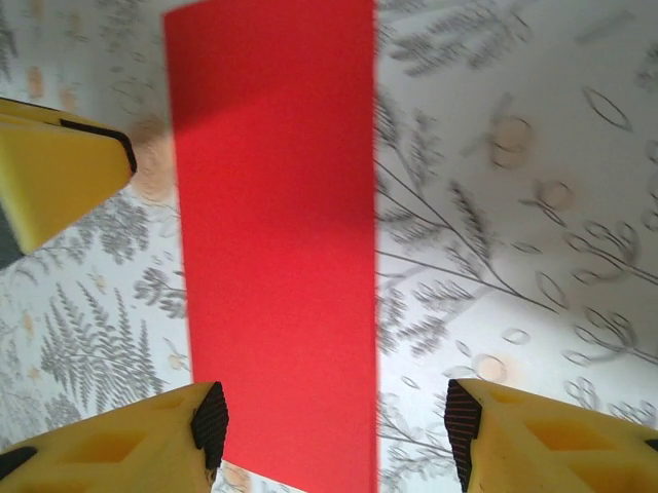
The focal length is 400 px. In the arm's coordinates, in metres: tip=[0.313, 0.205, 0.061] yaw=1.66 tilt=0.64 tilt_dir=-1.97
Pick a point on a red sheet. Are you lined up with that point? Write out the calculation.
Red sheet: pixel (270, 76)
Going straight down, the gripper lands at: (415, 333)
Error right in the picture ≈ -0.055 m
Error up in the picture ≈ 0.089 m
Picture right, in the arm's axes = (cos(yaw), sin(yaw)) = (cos(1.66), sin(1.66)) = (-0.089, 0.996)
Picture up, in the arm's axes = (-sin(yaw), cos(yaw)) = (-0.996, -0.089)
Move = error right × picture right + error up × picture up = -0.055 × (-0.089, 0.996) + 0.089 × (-0.996, -0.089) = (-0.084, -0.063) m
New position = tip + move = (0.313, 0.205) + (-0.084, -0.063) = (0.229, 0.142) m
Distance to move = √((-0.084)² + (-0.063)²) = 0.105 m
Lined up (within 0.02 m)? 0.105 ≥ 0.02, so no
